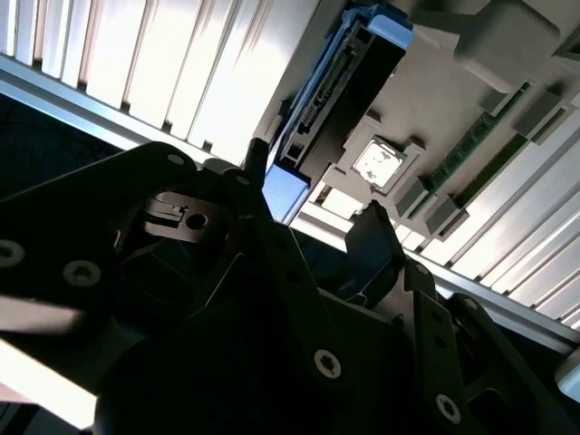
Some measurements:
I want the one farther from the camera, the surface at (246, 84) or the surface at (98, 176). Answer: surface at (246, 84)
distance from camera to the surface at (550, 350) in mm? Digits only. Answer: 439
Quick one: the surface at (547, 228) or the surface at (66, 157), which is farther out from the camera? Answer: surface at (66, 157)
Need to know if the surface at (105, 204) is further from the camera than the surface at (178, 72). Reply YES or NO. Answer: NO
